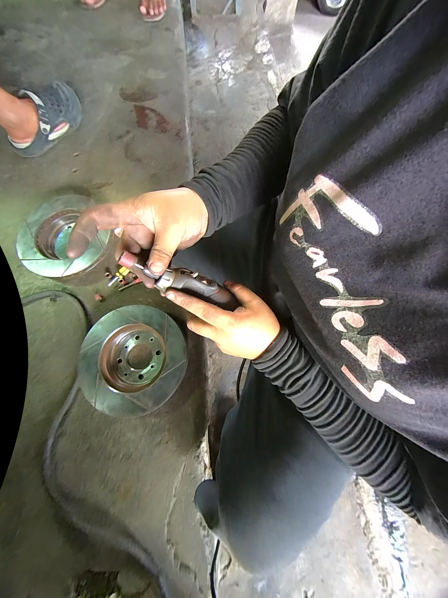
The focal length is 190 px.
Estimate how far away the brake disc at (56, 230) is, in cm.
55.6
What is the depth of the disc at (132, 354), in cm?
47.7
